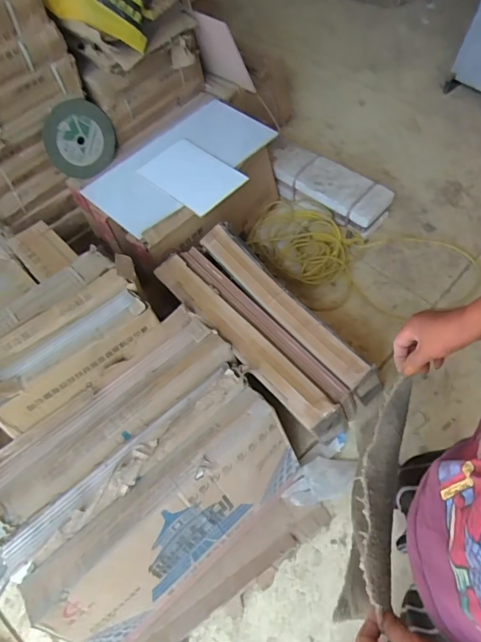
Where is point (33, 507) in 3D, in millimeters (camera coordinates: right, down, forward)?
(-432, 388, 937)

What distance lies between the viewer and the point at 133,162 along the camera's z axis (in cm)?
151.9

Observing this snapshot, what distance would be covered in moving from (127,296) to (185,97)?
1047mm

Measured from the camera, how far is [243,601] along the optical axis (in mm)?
1075

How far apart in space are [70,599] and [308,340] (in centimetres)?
74.0

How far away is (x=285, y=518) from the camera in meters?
1.160

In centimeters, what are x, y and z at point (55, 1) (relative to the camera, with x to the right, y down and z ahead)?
(-52.6, -90.5, 127.6)

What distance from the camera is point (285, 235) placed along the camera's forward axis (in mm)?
1683

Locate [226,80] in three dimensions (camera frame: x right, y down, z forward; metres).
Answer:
(-0.058, -0.981, 1.836)

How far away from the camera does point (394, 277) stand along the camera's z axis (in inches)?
62.80

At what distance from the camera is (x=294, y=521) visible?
3.798ft

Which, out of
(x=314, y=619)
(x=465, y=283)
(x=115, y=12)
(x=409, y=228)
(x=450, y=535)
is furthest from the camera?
(x=409, y=228)

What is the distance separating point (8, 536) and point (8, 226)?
97.8 cm

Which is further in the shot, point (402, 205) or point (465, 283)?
point (402, 205)

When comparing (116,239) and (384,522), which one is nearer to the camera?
(384,522)

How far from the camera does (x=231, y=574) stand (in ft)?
3.608

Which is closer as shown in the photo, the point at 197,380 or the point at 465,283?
the point at 197,380

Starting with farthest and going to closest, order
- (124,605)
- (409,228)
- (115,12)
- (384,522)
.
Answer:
1. (409,228)
2. (115,12)
3. (124,605)
4. (384,522)

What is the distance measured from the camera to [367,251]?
1619 millimetres

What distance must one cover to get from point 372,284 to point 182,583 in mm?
1095

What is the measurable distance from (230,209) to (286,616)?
4.299 ft

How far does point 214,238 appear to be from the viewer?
4.400 ft

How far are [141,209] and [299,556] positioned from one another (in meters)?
1.229
